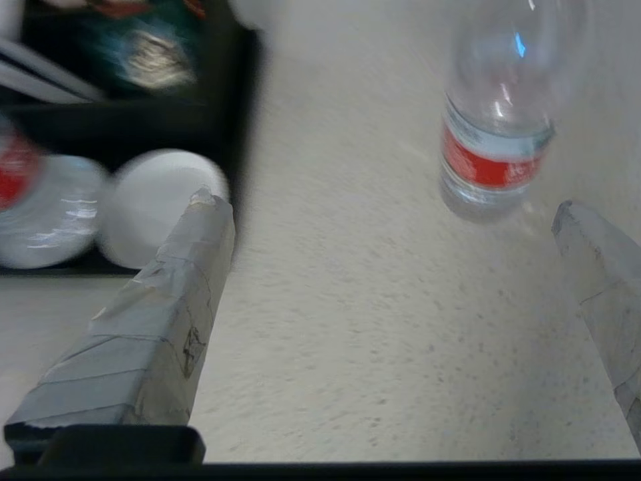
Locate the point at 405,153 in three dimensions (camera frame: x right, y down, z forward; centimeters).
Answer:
(6.7, -6.9, 33.4)

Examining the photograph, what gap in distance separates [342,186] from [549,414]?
210mm

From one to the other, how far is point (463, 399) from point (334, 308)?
0.102 metres

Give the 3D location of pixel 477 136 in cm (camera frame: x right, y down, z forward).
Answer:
(8.4, -5.6, 22.3)

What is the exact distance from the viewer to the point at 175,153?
14.16 inches

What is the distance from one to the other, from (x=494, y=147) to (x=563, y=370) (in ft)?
0.493

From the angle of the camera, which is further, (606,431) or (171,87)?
(171,87)

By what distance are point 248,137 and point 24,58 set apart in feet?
0.594

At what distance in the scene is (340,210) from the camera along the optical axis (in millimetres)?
325

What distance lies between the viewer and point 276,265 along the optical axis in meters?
0.316

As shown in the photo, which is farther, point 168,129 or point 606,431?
point 168,129

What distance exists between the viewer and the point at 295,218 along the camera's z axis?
32.8 centimetres

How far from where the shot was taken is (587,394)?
0.826ft

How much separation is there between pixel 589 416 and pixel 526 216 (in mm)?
137

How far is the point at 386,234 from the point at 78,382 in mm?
255

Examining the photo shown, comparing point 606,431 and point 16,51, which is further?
point 16,51

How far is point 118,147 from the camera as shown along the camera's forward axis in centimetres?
37.8

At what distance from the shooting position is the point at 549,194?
11.90 inches

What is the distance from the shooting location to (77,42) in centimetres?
37.2

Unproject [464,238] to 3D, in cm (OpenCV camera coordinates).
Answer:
(10.3, -0.2, 30.1)

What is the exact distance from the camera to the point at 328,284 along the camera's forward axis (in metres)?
0.305
